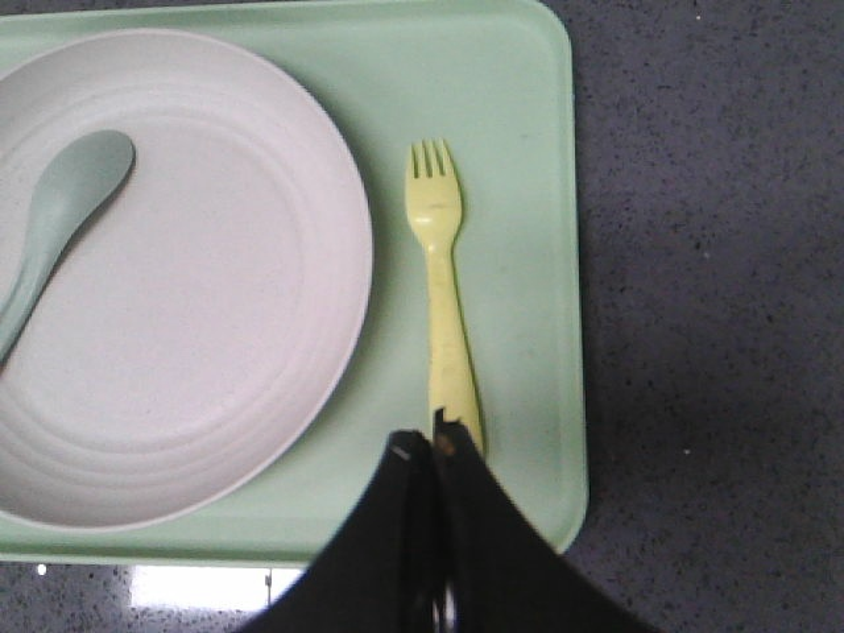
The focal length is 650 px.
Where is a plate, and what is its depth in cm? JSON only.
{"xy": [189, 339], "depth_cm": 30.1}
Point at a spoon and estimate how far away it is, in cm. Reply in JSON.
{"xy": [89, 170], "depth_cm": 30.5}
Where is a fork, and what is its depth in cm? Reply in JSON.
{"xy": [431, 187], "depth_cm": 30.1}
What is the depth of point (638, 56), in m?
0.32
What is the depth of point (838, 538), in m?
0.26
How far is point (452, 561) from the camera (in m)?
0.08
